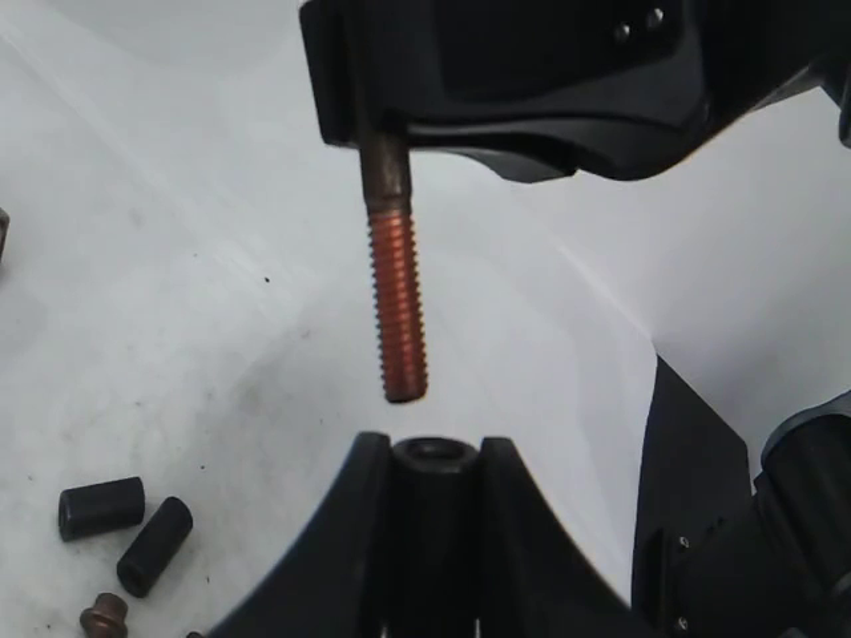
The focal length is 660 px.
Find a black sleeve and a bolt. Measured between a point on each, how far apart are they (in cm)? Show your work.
Black sleeve: pixel (436, 457), depth: about 10.7 cm
Bolt: pixel (400, 306), depth: about 10.4 cm
Offset in the image plane: about 2.6 cm
Depth offset = 10.7 - 10.4 = 0.3 cm
Straight-line distance = sqrt(offset in the image plane^2 + depth offset^2) = sqrt(2.6^2 + 0.3^2) = 2.6 cm
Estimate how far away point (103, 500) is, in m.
0.25
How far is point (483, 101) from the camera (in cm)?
10.2
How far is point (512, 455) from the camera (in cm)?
10.9
